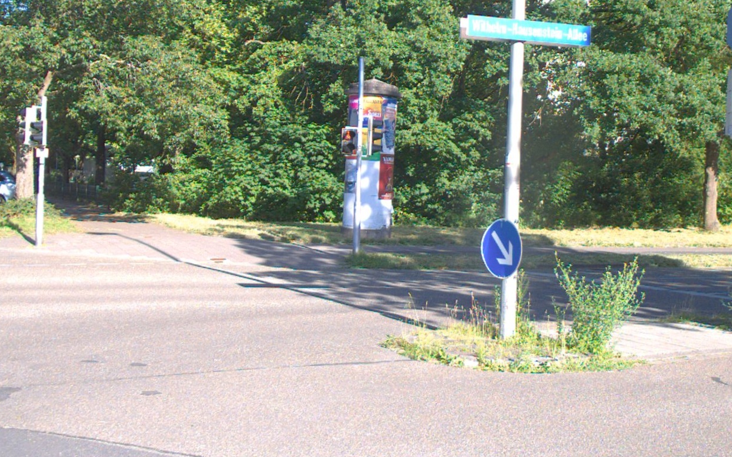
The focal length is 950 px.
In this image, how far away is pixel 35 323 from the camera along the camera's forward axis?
10010 mm

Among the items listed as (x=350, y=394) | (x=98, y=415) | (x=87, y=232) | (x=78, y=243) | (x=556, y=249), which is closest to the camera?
(x=98, y=415)

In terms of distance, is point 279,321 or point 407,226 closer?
point 279,321

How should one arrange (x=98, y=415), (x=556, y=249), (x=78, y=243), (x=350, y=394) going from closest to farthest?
(x=98, y=415) < (x=350, y=394) < (x=78, y=243) < (x=556, y=249)

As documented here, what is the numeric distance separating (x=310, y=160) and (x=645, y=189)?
57.4 feet

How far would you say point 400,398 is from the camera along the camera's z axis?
283 inches

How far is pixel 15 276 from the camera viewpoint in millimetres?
14900

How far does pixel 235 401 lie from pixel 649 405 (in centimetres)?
318

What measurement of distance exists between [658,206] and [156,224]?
23.5 m

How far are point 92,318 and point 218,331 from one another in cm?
167

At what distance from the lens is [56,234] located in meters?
24.5

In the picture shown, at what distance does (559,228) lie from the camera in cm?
3467

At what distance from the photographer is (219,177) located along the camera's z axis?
3375cm

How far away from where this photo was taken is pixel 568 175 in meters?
40.6

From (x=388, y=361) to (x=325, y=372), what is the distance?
0.81 m

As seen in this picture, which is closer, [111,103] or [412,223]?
[111,103]

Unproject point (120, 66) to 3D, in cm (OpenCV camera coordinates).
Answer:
(-755, -477, 2941)

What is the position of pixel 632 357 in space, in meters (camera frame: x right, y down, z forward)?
(2.65, 1.22, 9.44)

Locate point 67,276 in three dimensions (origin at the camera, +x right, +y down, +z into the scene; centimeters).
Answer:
(-477, 72, 1537)

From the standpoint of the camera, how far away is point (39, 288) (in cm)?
1320

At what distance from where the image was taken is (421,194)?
33445 millimetres

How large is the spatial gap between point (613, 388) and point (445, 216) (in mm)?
25251

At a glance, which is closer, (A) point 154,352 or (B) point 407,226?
(A) point 154,352
